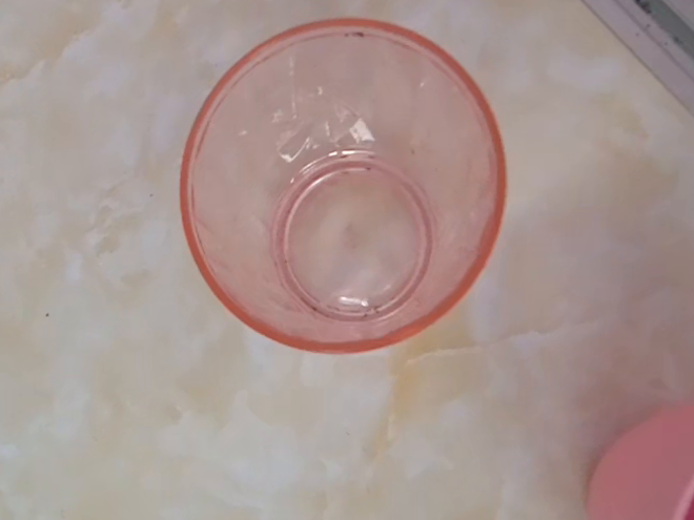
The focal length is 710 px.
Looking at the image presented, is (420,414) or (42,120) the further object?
(42,120)

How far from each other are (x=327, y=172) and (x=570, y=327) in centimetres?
10.1

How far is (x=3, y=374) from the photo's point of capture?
27.6 centimetres

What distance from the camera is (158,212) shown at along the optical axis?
0.928ft

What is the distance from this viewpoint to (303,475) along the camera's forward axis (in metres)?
0.265

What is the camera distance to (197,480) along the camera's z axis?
0.876 feet

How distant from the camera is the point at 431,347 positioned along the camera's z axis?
0.886 feet

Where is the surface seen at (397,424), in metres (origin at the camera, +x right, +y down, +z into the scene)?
(0.016, 0.056, 0.267)

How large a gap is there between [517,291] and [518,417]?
0.137 feet

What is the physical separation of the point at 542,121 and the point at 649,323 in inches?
2.99

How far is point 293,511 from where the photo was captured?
0.264m

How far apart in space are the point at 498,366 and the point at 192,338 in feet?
0.375

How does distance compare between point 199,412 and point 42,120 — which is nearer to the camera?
point 199,412

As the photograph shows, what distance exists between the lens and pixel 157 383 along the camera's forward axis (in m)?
0.273

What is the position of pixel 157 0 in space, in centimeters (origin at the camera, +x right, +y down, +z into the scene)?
(-8.4, -10.6, 29.6)

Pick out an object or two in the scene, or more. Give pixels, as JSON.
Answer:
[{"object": "clear pink cup", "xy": [347, 183]}]

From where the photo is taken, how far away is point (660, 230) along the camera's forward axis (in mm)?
272
